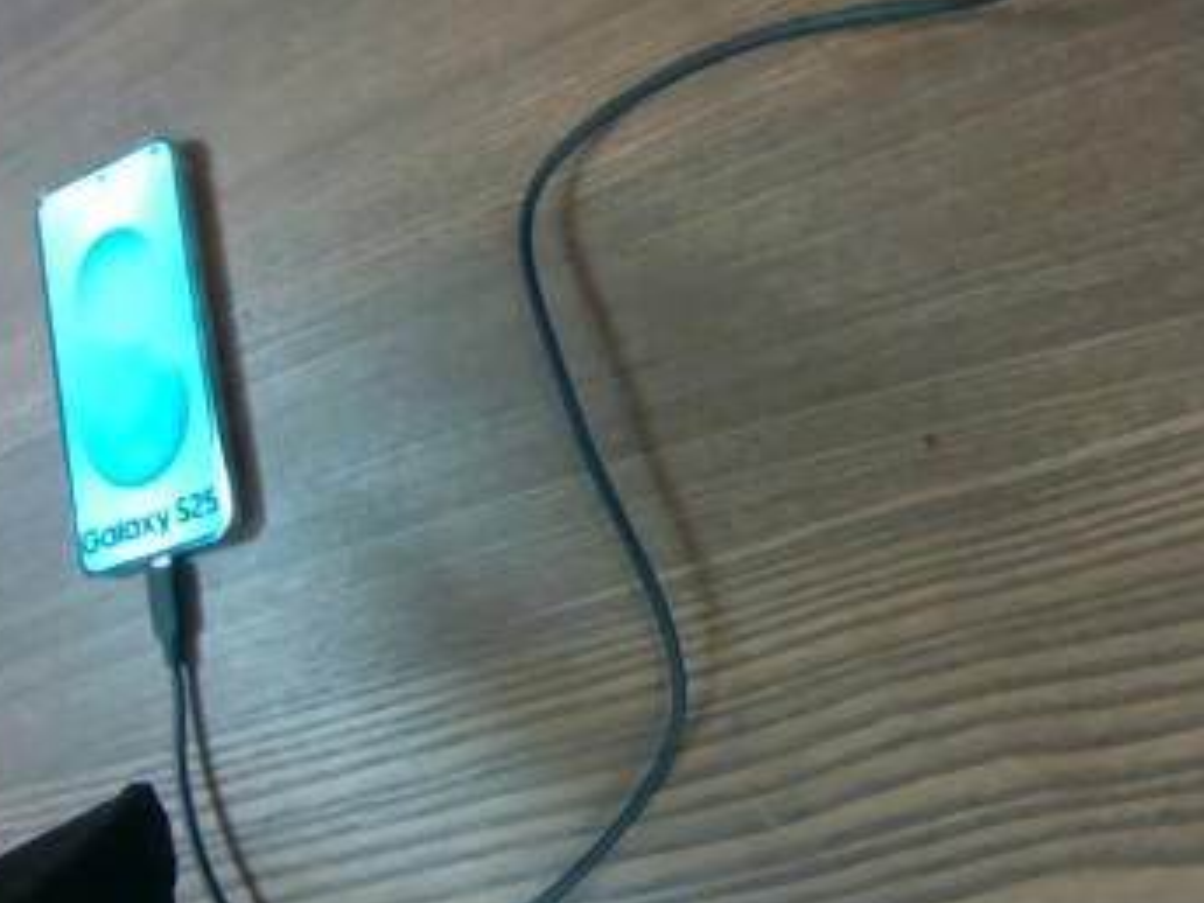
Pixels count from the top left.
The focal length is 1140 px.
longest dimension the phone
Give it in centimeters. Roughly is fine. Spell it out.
Fourteen centimetres

